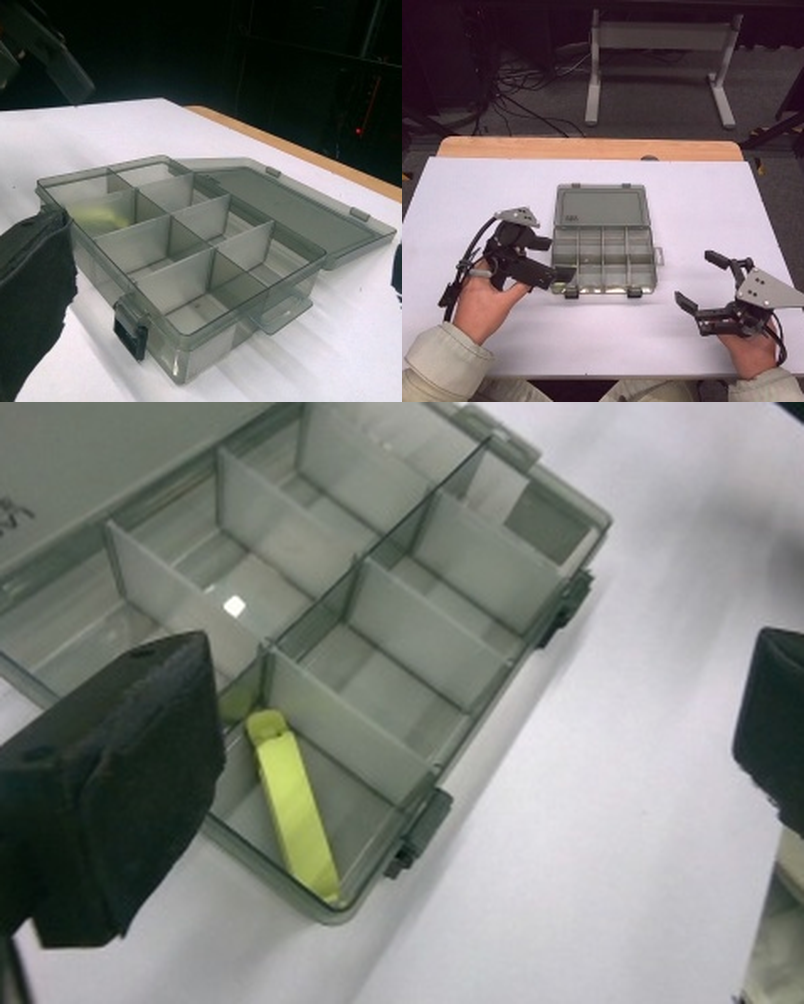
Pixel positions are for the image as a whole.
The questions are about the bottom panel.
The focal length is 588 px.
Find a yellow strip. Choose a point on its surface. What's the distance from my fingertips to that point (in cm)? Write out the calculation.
Where the fingertips would meet: at (489, 690), depth ≈ 11.2 cm
Yellow strip: at (295, 808), depth ≈ 18.5 cm
Ahead = object depth − fingertip depth = 18.5 − 11.2 = 7.3 cm
Right of the fingertips ≈ -5.5 cm
Down from the fingertips ≈ 3.8 cm
Total distance = √(ahead² + right² + down²) = √(7.3² + (-5.5)² + 3.8²) = 9.9 cm
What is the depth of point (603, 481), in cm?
33.7
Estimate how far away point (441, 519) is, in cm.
23.8
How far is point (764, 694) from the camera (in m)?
0.09
